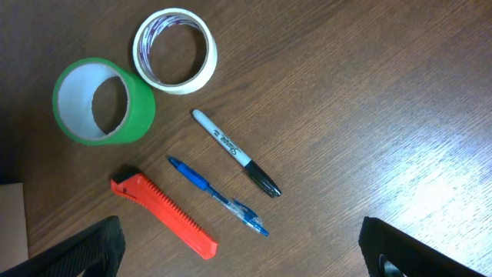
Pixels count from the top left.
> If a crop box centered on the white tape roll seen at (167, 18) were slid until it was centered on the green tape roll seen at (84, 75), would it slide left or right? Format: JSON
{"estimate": "left"}
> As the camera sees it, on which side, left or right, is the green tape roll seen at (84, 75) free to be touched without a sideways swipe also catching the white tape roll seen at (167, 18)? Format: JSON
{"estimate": "left"}
